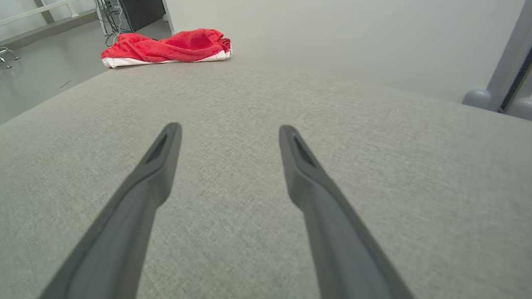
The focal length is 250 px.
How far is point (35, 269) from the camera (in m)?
0.179
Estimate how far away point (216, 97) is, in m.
0.322
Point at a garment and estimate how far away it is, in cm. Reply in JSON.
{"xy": [166, 47], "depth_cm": 45.2}
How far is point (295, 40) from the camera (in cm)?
65.6
